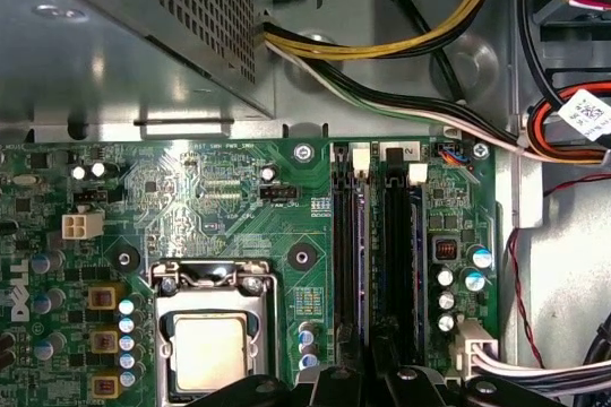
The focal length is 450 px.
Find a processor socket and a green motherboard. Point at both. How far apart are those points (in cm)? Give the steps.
Processor socket: pixel (216, 306), depth ≈ 18.2 cm
Green motherboard: pixel (93, 227), depth ≈ 18.2 cm
Difference across the image ≈ 6.0 cm
Depth difference = 18.2 − 18.2 = 0.0 cm
Total distance = √(difference across the image² + depth difference²) = √(6.0² + 0.0²) = 6.0 cm
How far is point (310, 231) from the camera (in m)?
0.19
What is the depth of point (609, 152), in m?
0.15
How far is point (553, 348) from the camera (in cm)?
19.7
